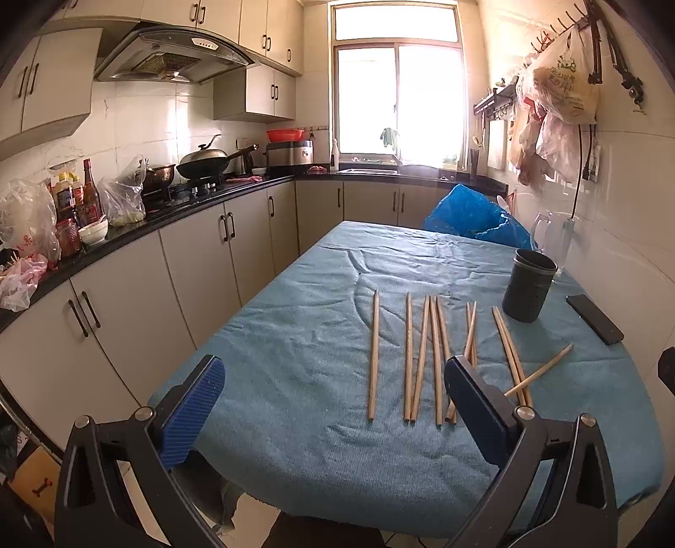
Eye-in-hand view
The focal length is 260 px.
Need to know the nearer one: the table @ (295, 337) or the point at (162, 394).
point at (162, 394)
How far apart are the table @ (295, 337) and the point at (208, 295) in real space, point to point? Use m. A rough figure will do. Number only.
0.94
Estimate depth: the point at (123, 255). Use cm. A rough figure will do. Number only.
63
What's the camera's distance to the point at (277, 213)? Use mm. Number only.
1584
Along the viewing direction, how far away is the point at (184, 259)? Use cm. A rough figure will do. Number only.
92
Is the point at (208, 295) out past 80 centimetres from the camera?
Yes
